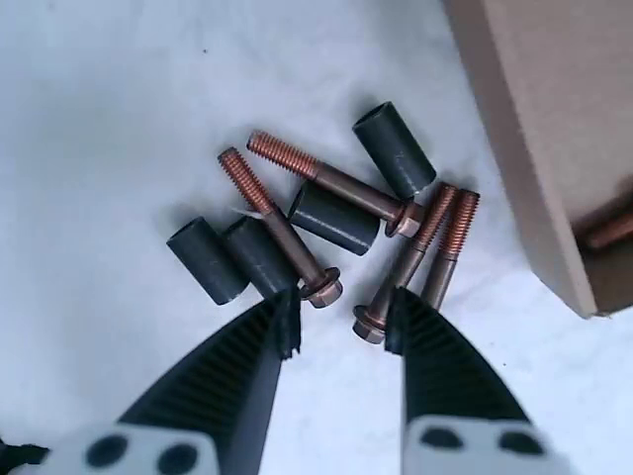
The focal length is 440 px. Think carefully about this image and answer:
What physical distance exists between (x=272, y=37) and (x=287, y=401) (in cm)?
16.2

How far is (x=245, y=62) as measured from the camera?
170 mm

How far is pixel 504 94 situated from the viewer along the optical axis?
143mm

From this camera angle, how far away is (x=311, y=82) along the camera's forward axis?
0.174 meters

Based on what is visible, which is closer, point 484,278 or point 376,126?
point 376,126

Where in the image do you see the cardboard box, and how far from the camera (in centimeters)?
[554, 130], 18.6 centimeters

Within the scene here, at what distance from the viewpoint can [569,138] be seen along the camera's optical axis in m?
0.188

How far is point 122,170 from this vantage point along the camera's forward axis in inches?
7.01

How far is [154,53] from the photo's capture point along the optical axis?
0.546ft

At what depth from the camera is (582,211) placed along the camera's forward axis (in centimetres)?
19.8

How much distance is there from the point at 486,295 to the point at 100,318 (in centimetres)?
17.4

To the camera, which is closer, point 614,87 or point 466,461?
point 466,461

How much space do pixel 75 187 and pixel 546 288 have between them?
0.689ft

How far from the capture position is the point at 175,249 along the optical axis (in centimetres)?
17.6

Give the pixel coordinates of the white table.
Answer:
(100,99)

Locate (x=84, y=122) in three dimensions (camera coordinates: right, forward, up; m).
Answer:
(-0.093, 0.172, 0.044)

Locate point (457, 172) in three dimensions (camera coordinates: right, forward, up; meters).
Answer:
(0.056, 0.189, 0.028)

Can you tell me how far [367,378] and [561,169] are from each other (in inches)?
5.07
